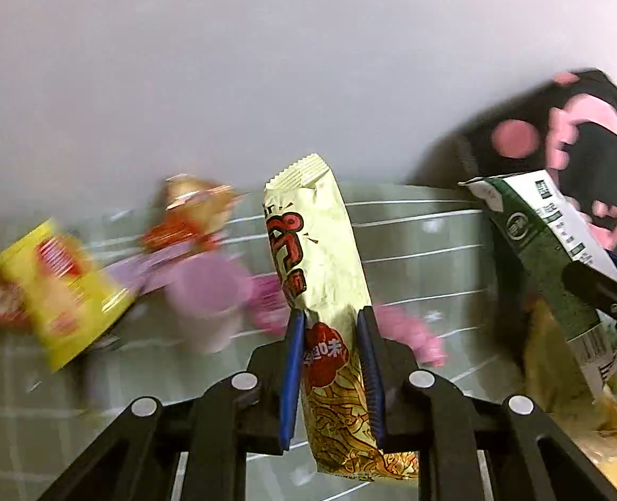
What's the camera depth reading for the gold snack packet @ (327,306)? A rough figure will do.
119 mm
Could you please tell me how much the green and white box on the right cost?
I'm sorry, but the photo doesn't show what the box cost, so I can't tell.
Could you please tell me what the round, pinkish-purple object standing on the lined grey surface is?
It looks like a small plastic cup.
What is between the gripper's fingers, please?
A pale yellow snack packet.
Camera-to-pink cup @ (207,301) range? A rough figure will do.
188 mm
